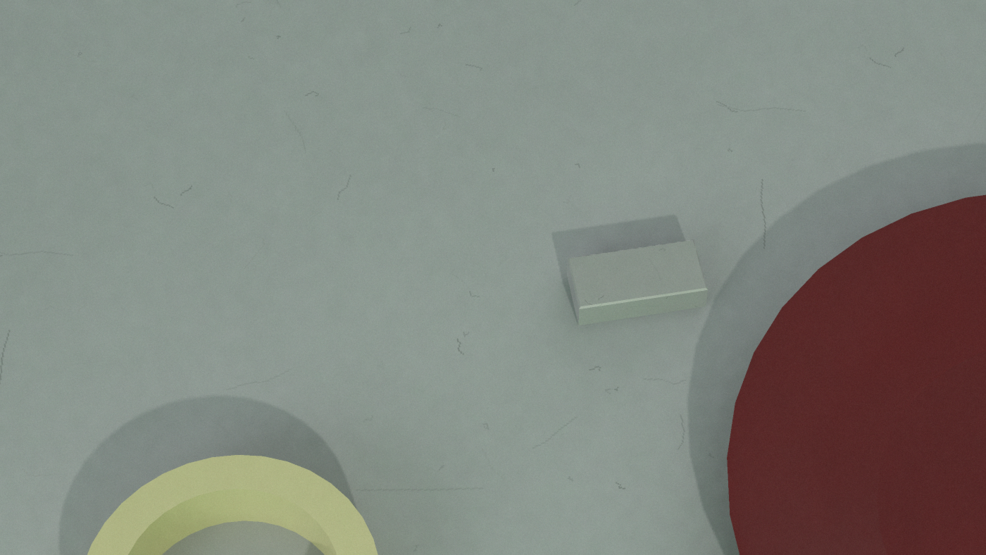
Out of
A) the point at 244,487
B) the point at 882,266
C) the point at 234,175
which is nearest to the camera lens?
the point at 244,487

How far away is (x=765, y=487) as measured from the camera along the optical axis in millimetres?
714

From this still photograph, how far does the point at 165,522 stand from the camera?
0.712 m

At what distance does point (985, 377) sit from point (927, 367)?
22 mm

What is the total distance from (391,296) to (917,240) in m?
0.202

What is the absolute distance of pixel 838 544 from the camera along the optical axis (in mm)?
712

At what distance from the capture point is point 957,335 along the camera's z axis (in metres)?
0.764

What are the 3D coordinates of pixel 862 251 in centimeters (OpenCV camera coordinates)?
(13.9, -1.0, 76.6)

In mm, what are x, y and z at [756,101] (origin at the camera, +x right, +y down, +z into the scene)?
(108, -73, 837)

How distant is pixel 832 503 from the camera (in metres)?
0.722

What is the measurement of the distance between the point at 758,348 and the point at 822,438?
0.130ft

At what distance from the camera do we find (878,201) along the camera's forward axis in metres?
0.808

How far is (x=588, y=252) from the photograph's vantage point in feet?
2.610

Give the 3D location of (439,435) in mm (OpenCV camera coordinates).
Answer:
(-20, 58, 750)

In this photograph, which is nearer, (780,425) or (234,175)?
(780,425)

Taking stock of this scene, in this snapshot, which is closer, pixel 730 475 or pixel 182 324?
pixel 730 475

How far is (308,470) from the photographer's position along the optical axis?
71.5 centimetres

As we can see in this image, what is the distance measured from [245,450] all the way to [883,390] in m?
0.236

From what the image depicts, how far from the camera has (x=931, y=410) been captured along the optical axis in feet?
2.456

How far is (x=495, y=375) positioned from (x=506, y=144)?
11.0 centimetres

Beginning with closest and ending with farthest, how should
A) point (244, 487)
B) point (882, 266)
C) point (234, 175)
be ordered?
point (244, 487)
point (882, 266)
point (234, 175)

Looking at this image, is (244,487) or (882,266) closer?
(244,487)

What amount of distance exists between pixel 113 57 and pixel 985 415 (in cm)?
38.5
